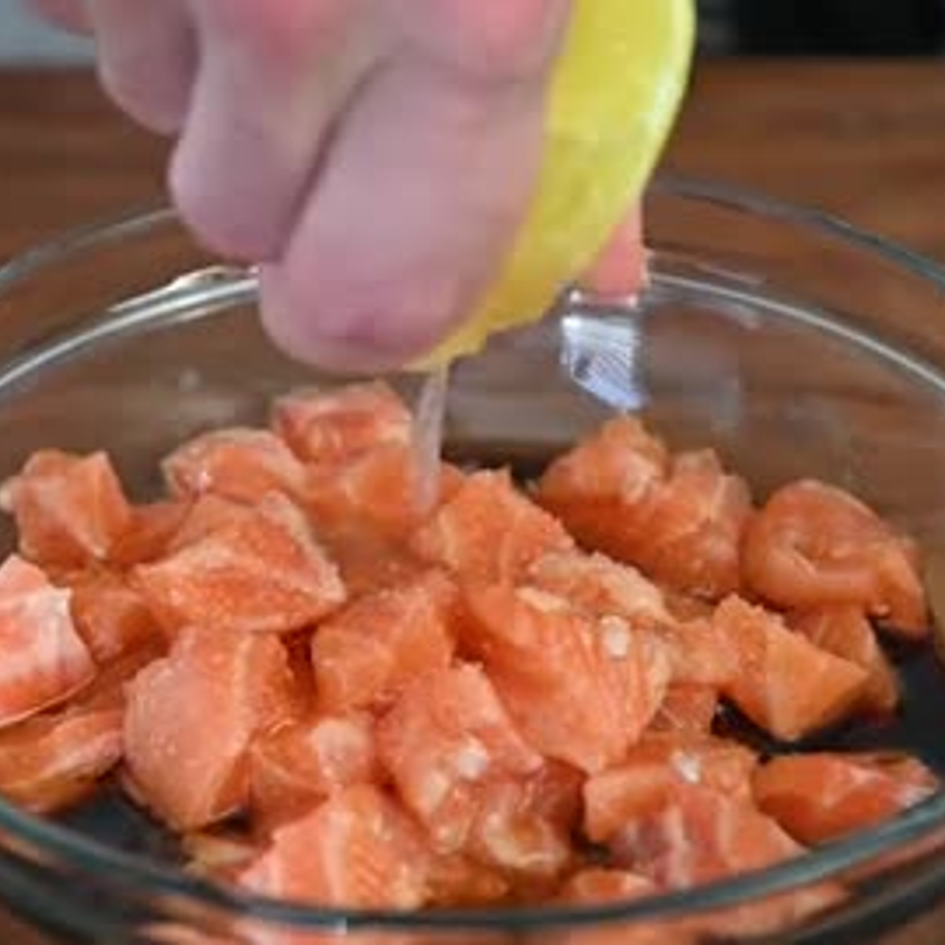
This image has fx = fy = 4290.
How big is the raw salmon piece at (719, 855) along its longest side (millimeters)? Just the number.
31

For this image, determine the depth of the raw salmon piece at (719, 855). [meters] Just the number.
0.596

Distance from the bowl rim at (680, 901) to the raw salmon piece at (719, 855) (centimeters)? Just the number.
4.7

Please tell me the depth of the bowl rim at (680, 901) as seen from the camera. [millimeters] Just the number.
550

